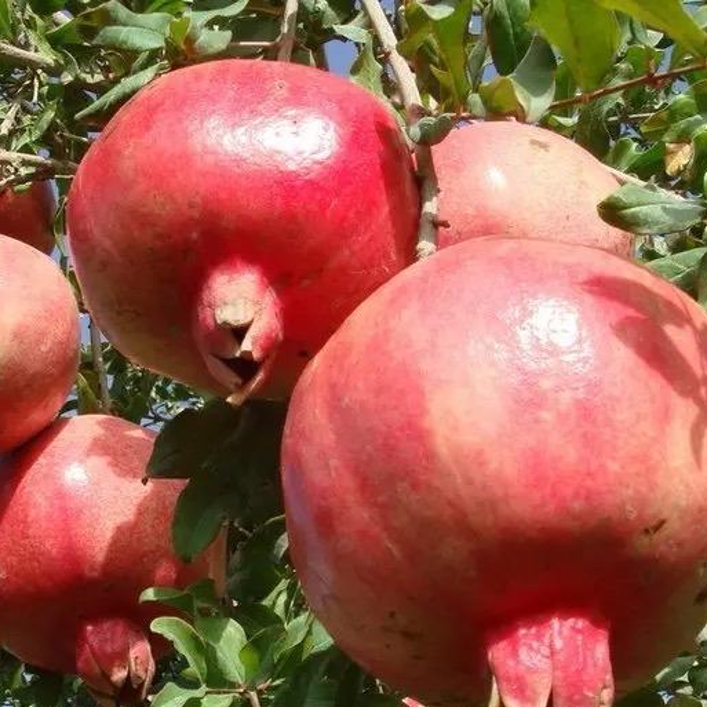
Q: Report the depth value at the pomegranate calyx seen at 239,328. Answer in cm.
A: around 50 cm
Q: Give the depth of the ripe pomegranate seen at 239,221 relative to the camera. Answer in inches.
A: around 20 in
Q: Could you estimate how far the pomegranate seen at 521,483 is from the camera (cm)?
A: around 43 cm
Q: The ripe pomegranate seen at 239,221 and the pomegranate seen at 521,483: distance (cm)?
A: around 11 cm
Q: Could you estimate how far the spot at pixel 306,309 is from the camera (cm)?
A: around 52 cm
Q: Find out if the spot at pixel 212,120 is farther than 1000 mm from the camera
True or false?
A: false
